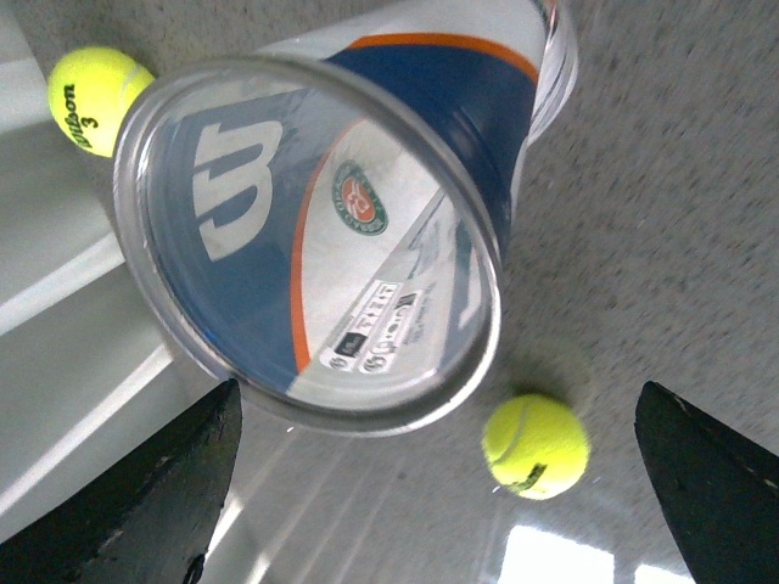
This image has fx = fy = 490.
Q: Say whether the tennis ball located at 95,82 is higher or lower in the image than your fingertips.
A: Higher
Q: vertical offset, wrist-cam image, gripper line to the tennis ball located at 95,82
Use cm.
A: Up: 3.7 cm
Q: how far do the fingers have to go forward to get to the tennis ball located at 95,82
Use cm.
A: 25.0 cm
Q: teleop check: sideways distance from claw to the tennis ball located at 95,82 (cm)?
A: Left: 19.1 cm
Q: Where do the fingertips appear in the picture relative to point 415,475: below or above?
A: Above
